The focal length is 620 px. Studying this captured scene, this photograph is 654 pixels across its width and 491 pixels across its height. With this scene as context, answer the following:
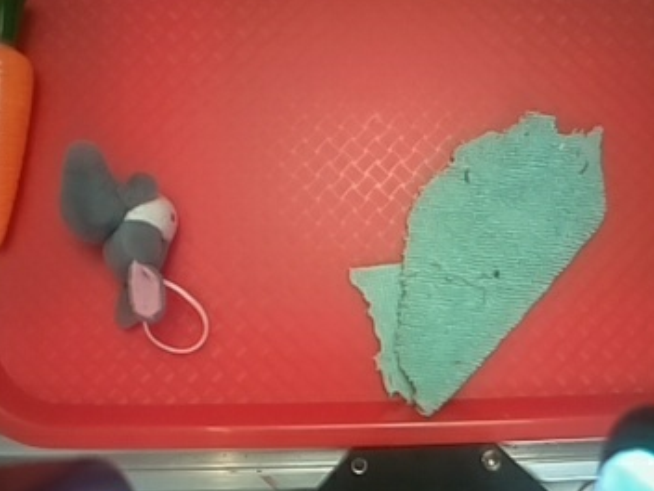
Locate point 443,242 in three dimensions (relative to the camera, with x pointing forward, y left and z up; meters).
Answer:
(0.294, -0.055, 0.002)

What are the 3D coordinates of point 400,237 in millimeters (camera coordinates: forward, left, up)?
(301, -36, 4)

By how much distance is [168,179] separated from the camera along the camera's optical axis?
1.023 feet

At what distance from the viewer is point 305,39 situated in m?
0.319

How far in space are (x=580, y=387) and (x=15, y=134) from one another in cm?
30.2

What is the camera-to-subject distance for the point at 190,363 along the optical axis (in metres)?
0.298

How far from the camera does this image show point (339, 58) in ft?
1.037

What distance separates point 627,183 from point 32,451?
12.71 inches

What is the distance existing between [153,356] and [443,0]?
0.231 metres

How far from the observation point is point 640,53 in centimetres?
31.0

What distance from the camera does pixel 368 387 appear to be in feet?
0.956

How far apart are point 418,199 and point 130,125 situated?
14.9 cm

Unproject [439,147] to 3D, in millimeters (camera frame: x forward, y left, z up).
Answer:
(306, -56, 49)

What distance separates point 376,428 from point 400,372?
2.9 cm

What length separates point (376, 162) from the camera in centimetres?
30.7

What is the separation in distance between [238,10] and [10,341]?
0.202 m

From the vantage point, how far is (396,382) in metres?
0.288

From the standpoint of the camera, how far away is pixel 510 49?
1.026ft
